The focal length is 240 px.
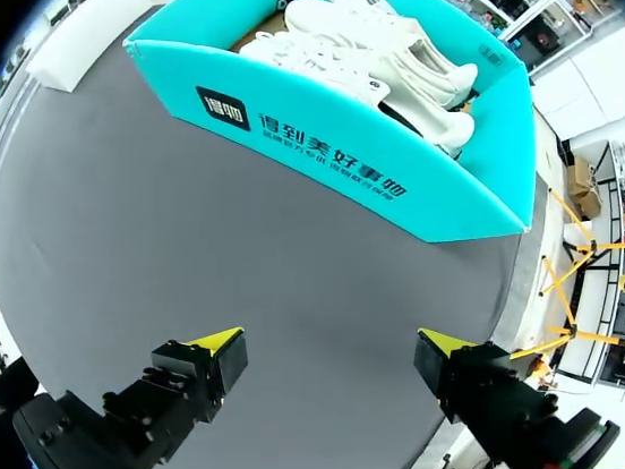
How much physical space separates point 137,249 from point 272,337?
0.205 metres

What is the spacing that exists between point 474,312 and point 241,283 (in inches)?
13.12

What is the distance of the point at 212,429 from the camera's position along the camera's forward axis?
231mm

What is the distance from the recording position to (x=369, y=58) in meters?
0.184

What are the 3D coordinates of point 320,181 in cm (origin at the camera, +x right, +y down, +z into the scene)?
(0.9, -6.0, 26.8)

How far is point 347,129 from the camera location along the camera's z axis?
15.0 cm

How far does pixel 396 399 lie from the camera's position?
0.863 ft

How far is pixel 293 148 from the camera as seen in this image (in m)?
0.217

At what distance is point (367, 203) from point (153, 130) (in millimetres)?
312

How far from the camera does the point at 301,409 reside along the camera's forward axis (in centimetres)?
25.0

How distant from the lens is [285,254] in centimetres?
26.6

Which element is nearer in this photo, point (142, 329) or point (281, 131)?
point (281, 131)

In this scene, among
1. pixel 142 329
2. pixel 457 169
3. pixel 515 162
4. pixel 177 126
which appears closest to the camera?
pixel 457 169

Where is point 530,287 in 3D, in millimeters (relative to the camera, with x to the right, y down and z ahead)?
(417, 97, 306)

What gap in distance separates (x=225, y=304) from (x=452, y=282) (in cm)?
29.7

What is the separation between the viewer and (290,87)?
131mm

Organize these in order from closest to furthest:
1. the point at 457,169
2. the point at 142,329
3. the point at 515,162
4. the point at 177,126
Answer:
the point at 457,169 → the point at 515,162 → the point at 142,329 → the point at 177,126

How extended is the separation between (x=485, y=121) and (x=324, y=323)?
1.161 feet

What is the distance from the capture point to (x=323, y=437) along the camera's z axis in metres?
0.247

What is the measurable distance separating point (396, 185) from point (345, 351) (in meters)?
0.202

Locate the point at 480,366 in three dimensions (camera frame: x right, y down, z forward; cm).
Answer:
(5.6, 4.5, 5.6)

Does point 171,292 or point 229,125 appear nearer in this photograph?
point 229,125

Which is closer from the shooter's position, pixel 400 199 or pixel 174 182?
pixel 400 199
